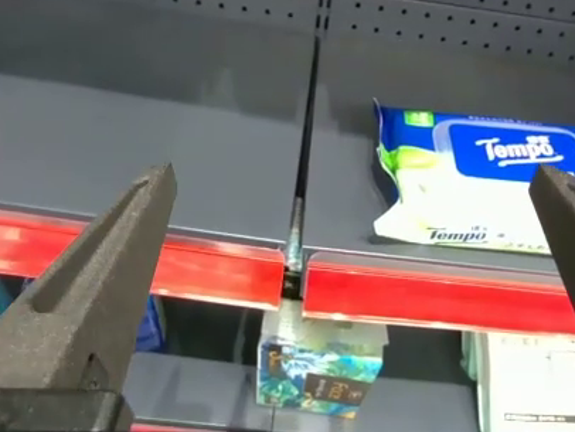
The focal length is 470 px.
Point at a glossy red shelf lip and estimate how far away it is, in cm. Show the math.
Pixel: (353, 292)
Edges: (440, 327), (445, 273)
Apparent size = √((445 - 440)² + (327 - 273)²) = 54 px
Physical size ≈ 3.9 cm
Distance from the camera = focal length × physical size / apparent size = 470 × 3.9 / 54 = 33.9 cm
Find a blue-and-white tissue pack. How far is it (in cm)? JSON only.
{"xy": [460, 160], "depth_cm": 32.6}
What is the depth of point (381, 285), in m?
0.315
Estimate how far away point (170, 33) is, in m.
0.473
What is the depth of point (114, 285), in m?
0.088
